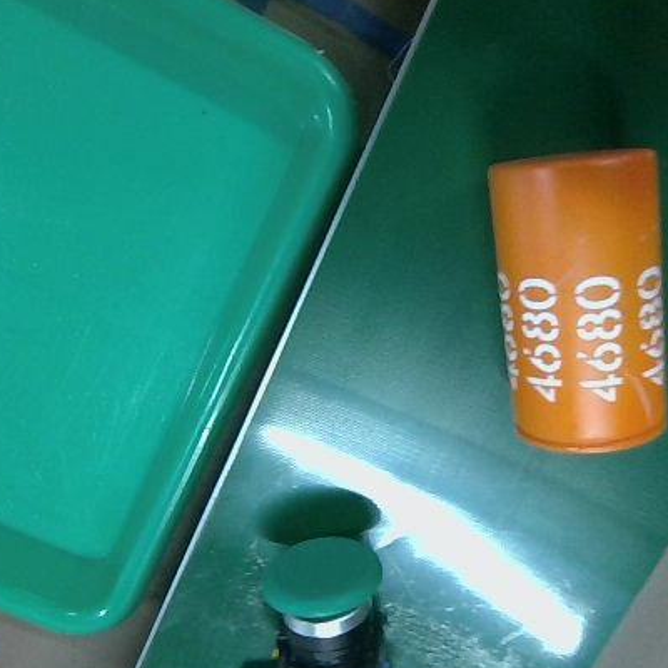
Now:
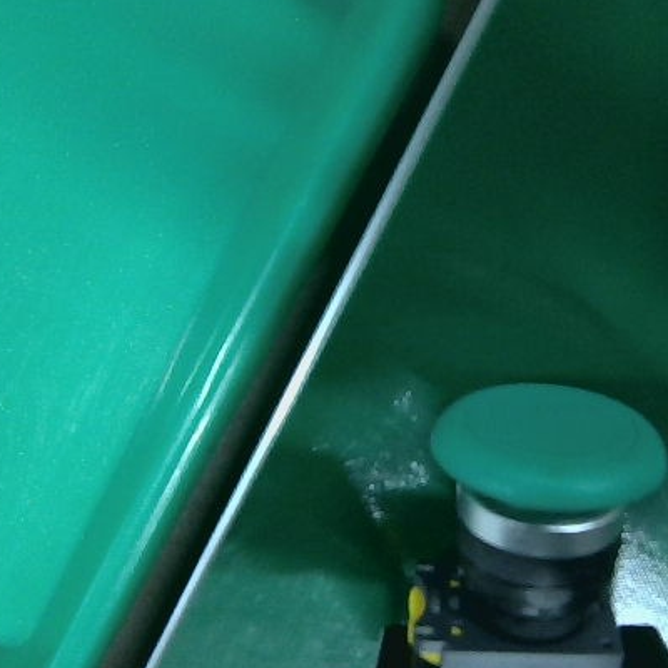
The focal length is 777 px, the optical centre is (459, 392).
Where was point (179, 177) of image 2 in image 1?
[201, 245]
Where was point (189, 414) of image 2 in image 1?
[212, 395]
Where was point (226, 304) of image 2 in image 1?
[233, 325]
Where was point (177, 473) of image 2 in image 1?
[205, 433]
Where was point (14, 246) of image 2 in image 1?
[98, 292]
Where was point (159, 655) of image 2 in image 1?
[197, 535]
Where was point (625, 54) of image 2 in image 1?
[440, 182]
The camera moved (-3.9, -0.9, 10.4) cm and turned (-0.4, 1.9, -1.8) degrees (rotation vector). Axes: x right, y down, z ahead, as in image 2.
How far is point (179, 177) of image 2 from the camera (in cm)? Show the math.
Match in image 1: (201, 245)
Lens distortion: small
Corrected for the turn = (201, 245) rotated by (0.4, -1.9, 1.8) degrees = (177, 229)
Disparity in y = 229 - 177 = 52 px
Pixels from centre = 229 - 392 = -163 px
Depth = (focal length * move down - pixels from centre * move ahead) / disparity = (777 * (-0.9) - (-163) * 10.4) / 52 = (-699.3 - (-1695.2)) / 52 = 995.9 / 52 = 19.2 cm
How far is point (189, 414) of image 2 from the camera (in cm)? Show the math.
Match in image 1: (212, 395)
Lens distortion: small
Corrected for the turn = (212, 395) rotated by (0.4, -1.9, 1.8) degrees = (183, 381)
Disparity in y = 381 - 414 = -33 px
Pixels from centre = 381 - 392 = -11 px
Depth = (focal length * move down - pixels from centre * move ahead) / disparity = (777 * (-0.9) - (-11) * 10.4) / (-33) = (-699.3 - (-114.4)) / (-33) = -584.9 / (-33) = 17.7 cm
